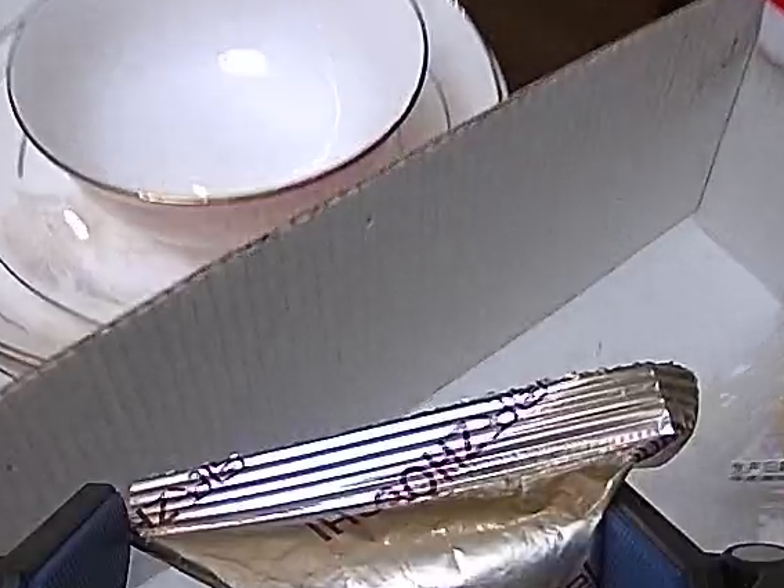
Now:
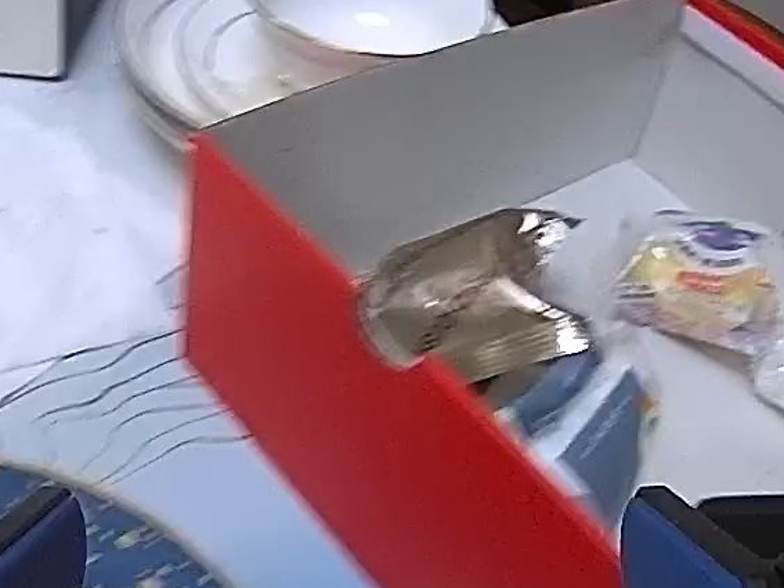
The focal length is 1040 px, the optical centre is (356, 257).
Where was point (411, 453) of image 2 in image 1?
out of view
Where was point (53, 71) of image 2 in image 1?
out of view
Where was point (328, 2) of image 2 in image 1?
[175, 52]
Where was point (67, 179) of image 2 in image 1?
out of view
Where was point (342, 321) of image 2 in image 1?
out of view
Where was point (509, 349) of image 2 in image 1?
out of view
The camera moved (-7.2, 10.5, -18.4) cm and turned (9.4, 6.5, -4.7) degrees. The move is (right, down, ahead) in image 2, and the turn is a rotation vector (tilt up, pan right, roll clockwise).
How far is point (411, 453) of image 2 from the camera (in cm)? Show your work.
Same point in image 1: out of view, so can't triangulate
Depth by eye ≈ 29.0 cm
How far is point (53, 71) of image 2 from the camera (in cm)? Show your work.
Same point in image 1: out of view, so can't triangulate
Depth by eye ≈ 51.6 cm
